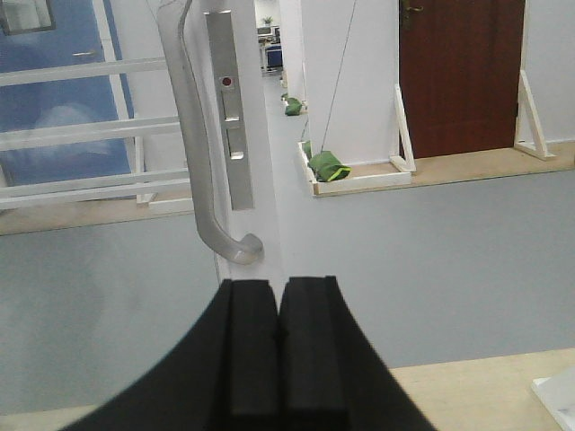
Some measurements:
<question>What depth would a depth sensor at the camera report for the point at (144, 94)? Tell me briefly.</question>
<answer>The camera depth at the point at (144, 94) is 20.1 inches.</answer>
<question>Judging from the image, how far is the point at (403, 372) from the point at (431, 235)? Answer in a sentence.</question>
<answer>The estimated distance from the point at (431, 235) to the point at (403, 372) is 36.7 inches.</answer>
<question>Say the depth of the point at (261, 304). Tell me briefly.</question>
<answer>The depth of the point at (261, 304) is 4.0 inches.</answer>
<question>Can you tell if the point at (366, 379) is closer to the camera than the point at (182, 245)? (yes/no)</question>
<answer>Yes.</answer>
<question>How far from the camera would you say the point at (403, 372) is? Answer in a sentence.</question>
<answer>The point at (403, 372) appears at a camera distance of 50.3 inches.</answer>
